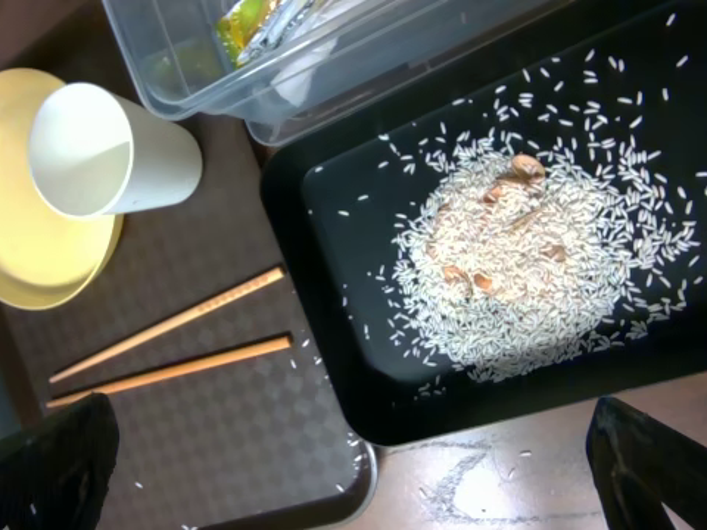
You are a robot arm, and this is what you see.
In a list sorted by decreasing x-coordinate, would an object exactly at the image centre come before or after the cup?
before
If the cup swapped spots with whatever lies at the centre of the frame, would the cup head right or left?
right
